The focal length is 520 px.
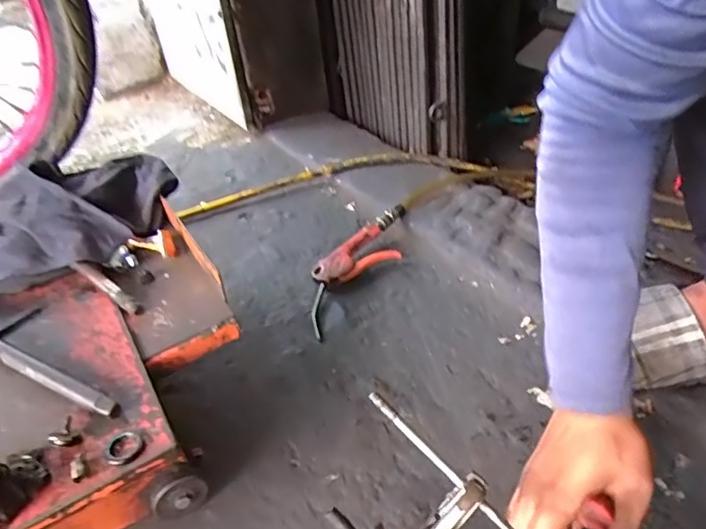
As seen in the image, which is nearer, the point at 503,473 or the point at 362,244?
the point at 503,473

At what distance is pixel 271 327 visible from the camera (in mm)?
701

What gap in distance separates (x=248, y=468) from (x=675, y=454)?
41.8cm

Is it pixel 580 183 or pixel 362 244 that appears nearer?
pixel 580 183

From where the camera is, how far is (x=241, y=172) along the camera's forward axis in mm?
1094

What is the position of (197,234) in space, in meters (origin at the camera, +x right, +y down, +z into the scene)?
(-0.273, -0.052, 0.921)

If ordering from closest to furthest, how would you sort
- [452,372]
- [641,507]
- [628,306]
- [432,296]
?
[641,507], [628,306], [452,372], [432,296]

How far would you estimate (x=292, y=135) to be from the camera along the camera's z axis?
1145 mm

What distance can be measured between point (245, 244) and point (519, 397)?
487mm

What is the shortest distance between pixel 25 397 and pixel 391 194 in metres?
0.664

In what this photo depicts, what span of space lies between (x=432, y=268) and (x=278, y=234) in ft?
0.884

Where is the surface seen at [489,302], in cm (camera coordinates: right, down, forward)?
(17.8, 4.9, 68.4)

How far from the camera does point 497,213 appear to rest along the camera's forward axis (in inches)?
30.92

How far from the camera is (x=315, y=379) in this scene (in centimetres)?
62.2

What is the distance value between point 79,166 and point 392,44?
0.751 meters

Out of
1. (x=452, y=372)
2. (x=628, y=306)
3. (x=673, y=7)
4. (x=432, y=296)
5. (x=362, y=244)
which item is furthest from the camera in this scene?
(x=362, y=244)

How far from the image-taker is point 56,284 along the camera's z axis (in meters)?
0.540

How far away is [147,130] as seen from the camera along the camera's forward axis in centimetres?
133.4

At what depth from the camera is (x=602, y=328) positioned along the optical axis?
37.8 cm

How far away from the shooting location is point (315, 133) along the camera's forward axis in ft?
3.797

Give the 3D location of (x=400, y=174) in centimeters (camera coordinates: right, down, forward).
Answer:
(8.8, -16.8, 97.3)

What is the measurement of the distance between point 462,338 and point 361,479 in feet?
0.722

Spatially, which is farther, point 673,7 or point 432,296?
point 432,296
